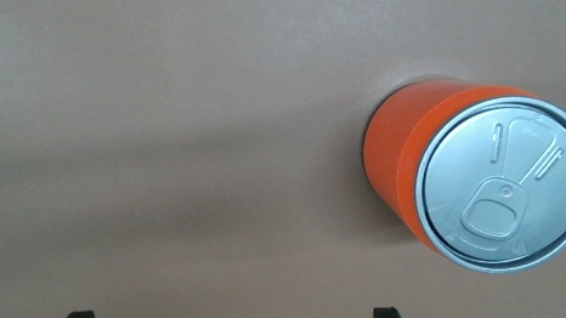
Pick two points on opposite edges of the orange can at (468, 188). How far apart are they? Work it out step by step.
Physical size ≈ 16.2 cm
Opposite edges: (435, 249), (522, 90)
Apparent size = sqrt((522 - 435)^2 + (249 - 90)^2) = 181 px
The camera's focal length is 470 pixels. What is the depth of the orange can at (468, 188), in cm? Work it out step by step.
Depth = focal length * physical size / apparent size = 470 * 16.2 / 181 = 42.1 cm
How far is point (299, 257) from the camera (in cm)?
65.1
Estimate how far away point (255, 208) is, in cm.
64.0
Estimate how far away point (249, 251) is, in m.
0.651
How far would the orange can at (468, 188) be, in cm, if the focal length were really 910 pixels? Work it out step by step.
Depth = focal length * physical size / apparent size = 910 * 16.2 / 181 = 81.4 cm
